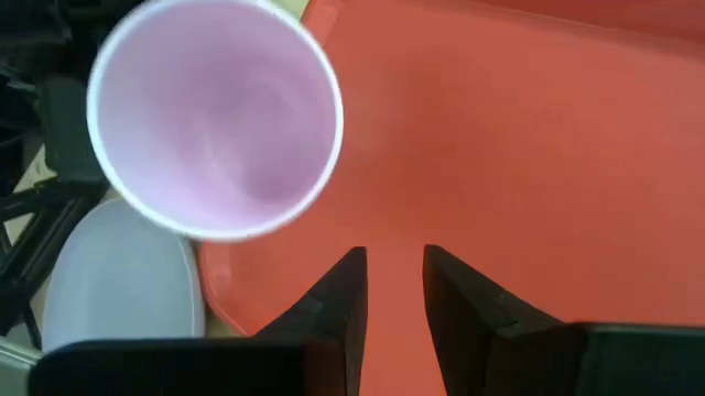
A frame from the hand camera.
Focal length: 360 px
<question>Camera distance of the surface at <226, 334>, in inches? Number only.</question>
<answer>13.3</answer>
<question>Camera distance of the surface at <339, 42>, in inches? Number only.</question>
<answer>13.1</answer>
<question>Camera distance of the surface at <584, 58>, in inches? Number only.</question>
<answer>9.5</answer>
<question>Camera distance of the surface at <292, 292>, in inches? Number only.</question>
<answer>12.3</answer>
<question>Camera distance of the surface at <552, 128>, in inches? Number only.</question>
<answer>9.6</answer>
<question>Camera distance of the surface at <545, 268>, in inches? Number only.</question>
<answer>9.2</answer>
